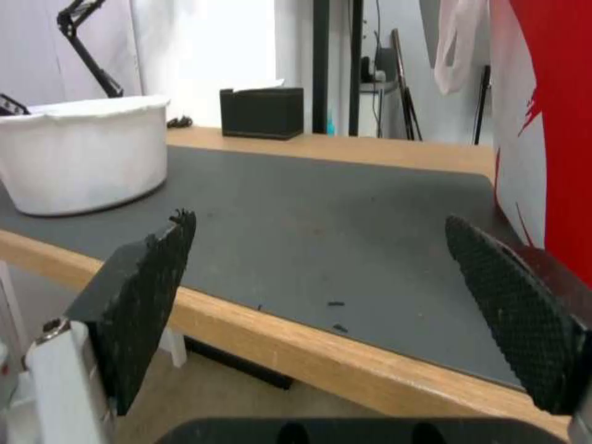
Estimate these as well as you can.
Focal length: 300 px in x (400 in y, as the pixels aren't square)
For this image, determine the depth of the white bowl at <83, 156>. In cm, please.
37.8 cm
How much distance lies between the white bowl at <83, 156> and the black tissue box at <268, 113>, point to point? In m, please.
0.467 m
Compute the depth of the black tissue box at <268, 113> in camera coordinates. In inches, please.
30.4 in
